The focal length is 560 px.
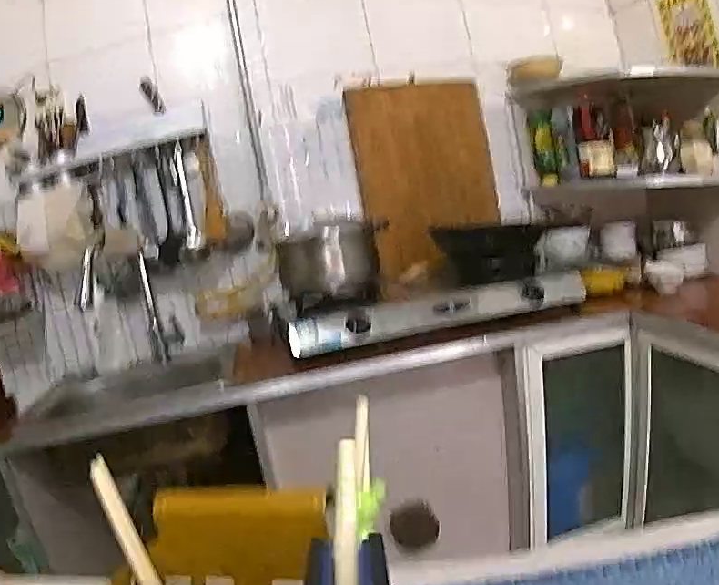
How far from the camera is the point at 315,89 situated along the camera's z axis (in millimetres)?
1619

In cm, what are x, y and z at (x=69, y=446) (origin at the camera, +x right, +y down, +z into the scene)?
(-63.9, 31.4, 108.1)

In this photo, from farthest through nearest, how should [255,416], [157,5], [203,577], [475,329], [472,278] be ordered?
[157,5] > [472,278] > [475,329] > [255,416] > [203,577]

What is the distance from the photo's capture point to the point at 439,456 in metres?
1.24

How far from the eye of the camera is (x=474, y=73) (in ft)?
5.61

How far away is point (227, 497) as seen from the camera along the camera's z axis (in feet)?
0.92

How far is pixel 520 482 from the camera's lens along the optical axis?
4.143ft

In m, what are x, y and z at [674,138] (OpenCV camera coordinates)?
(0.895, -0.486, 1.398)

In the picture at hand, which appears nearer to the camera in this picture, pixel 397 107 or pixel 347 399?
pixel 347 399

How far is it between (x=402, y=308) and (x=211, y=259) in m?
0.64

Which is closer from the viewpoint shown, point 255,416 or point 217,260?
point 255,416

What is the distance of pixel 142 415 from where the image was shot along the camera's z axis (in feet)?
3.36

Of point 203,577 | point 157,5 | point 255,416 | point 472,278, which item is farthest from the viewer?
point 157,5

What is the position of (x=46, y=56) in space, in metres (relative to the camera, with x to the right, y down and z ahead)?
(-0.940, -0.786, 1.444)

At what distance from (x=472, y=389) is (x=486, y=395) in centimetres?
4.0

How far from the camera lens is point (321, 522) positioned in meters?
0.27

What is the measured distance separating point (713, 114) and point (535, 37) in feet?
2.14

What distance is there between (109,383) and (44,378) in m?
0.38

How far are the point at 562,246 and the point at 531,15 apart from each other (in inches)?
33.07

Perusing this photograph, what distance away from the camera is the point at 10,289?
1.43 meters

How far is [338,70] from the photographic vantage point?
1627 millimetres

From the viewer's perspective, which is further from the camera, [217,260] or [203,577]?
[217,260]

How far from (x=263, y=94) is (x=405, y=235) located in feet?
1.97
